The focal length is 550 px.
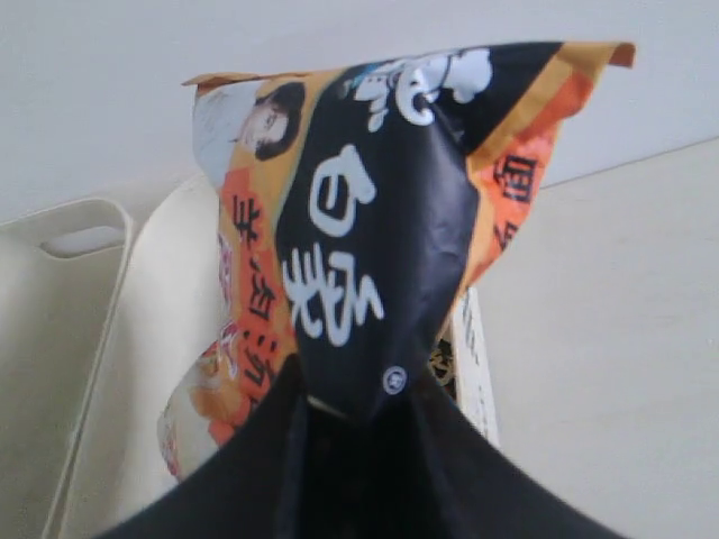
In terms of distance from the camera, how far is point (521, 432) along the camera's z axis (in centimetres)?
32.1

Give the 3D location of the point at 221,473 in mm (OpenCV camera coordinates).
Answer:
(-18, 30, 73)

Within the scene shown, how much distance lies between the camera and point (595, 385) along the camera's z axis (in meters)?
0.317

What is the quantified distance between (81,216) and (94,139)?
0.209ft

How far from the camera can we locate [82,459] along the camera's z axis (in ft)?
0.851

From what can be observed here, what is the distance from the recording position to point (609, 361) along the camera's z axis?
1.051 feet

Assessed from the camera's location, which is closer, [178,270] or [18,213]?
[178,270]

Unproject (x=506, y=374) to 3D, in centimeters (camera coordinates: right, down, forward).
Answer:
(9.1, 7.9, 34.1)

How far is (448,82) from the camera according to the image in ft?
0.270

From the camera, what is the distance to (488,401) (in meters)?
0.303

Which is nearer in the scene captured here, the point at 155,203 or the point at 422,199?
the point at 422,199

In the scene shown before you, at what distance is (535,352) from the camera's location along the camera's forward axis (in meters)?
0.341

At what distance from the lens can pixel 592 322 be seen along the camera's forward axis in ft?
1.099

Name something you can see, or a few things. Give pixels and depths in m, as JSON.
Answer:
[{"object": "orange-and-white packet", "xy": [371, 225], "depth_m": 0.083}]

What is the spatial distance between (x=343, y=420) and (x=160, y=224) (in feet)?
0.863

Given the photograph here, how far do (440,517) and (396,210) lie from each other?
1.59 inches

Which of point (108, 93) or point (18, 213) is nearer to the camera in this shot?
point (108, 93)

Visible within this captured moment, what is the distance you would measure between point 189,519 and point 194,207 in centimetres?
28.9
